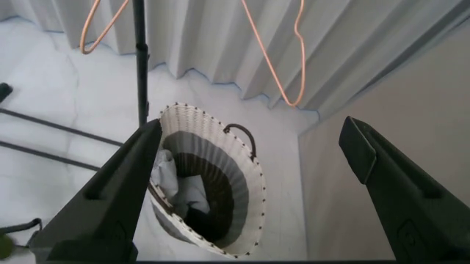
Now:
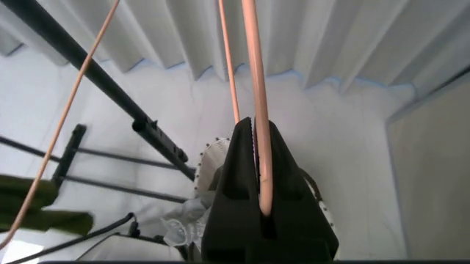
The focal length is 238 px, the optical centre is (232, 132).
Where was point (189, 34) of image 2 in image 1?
[155, 26]
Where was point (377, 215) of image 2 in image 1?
[287, 203]
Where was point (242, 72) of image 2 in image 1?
[191, 75]
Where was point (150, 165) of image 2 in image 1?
[88, 137]
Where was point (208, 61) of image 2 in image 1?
[163, 58]
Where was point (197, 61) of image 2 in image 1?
[154, 55]
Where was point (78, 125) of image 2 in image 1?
[3, 84]
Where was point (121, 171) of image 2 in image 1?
[51, 139]
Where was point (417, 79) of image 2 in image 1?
[321, 108]
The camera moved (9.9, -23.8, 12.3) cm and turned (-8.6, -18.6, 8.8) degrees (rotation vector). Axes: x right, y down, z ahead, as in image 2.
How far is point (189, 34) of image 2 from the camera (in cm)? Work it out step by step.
Same point in image 1: (155, 26)
Lens distortion: small
With the camera's turn undone = (155, 26) rotated by (8.6, 18.6, -8.8) degrees = (214, -4)
Shift in y = -4 - 34 = -38 px
Pixels from centre = -4 - 132 = -136 px
Depth = (focal length * move down - pixels from centre * move ahead) / shift = (238 * (-23.8) - (-136) * 12.3) / (-38) = (-5664.4 - (-1672.8)) / (-38) = -3991.6 / (-38) = 105.0 cm
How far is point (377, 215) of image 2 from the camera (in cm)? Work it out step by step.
Same point in image 1: (287, 203)
Lens distortion: small
With the camera's turn undone = (287, 203) rotated by (8.6, 18.6, -8.8) degrees = (384, 156)
Shift in y = 156 - 215 = -59 px
Pixels from centre = 156 - 132 = 24 px
Depth = (focal length * move down - pixels from centre * move ahead) / shift = (238 * (-23.8) - 24 * 12.3) / (-59) = (-5664.4 - 295.2) / (-59) = -5959.6 / (-59) = 101.0 cm
